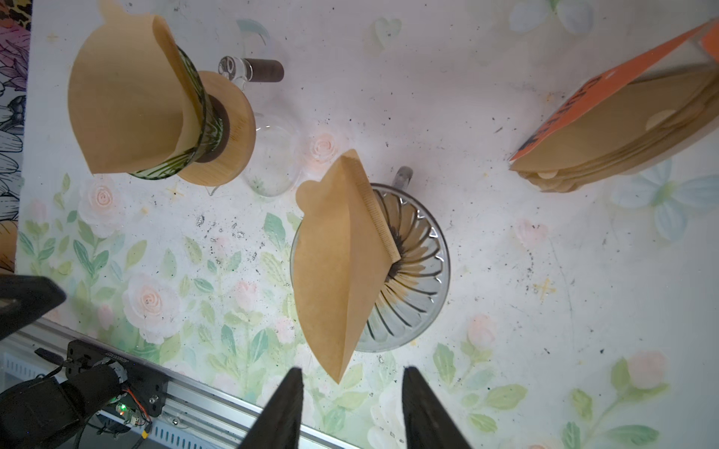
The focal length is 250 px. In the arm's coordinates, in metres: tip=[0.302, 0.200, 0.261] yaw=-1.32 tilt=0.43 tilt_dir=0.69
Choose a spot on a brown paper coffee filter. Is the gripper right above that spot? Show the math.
Brown paper coffee filter: at (338, 268)
Where the gripper would land: (366, 327)
Gap right in the picture ≈ -0.013 m
Gap up in the picture ≈ 0.032 m
Picture right, in the arm's axes = (cos(yaw), sin(yaw)) = (cos(-1.32), sin(-1.32)) = (0.248, -0.969)
Picture up, in the arm's axes = (-sin(yaw), cos(yaw)) = (0.969, 0.248)
Move = gap right × picture right + gap up × picture up = -0.013 × (0.248, -0.969) + 0.032 × (0.969, 0.248) = (0.028, 0.021) m
Target = tip + move = (0.302, 0.200) + (0.028, 0.021) = (0.330, 0.221) m
Distance to move = √(0.028² + 0.021²) = 0.035 m
Lined up (within 0.02 m)? 0.035 ≥ 0.02, so no
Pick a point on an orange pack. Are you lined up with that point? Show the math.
Orange pack: at (622, 128)
Where the gripper would land: (366, 327)
Gap right in the picture ≈ 0.211 m
Gap up in the picture ≈ 0.129 m
Picture right, in the arm's axes = (cos(yaw), sin(yaw)) = (cos(-1.32), sin(-1.32)) = (0.248, -0.969)
Picture up, in the arm's axes = (-sin(yaw), cos(yaw)) = (0.969, 0.248)
Move = gap right × picture right + gap up × picture up = 0.211 × (0.248, -0.969) + 0.129 × (0.969, 0.248) = (0.177, -0.172) m
Target = tip + move = (0.302, 0.200) + (0.177, -0.172) = (0.479, 0.028) m
Distance to move = √(0.177² + (-0.172)²) = 0.247 m
Lined up (within 0.02 m)? 0.247 ≥ 0.02, so no
